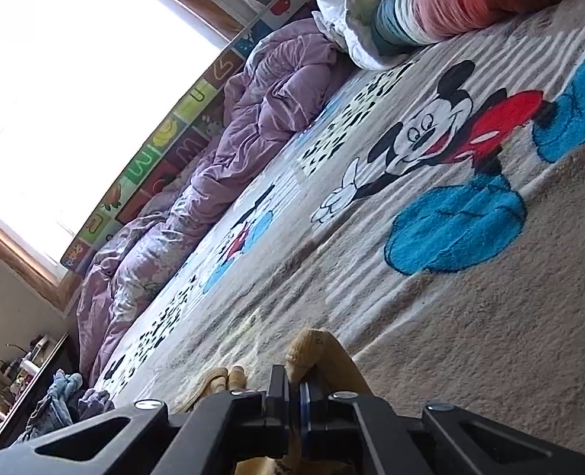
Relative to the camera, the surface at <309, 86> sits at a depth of one hundred twenty-nine centimetres.
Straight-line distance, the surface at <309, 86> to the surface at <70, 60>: one hundred eighteen centimetres.
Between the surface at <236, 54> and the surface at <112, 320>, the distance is one hundred thirteen centimetres.
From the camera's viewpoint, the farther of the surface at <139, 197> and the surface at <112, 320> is the surface at <139, 197>.
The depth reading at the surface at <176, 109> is one hundred seventy centimetres.
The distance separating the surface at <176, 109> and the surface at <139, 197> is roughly forty centimetres.
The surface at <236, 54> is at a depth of one hundred sixty-five centimetres.
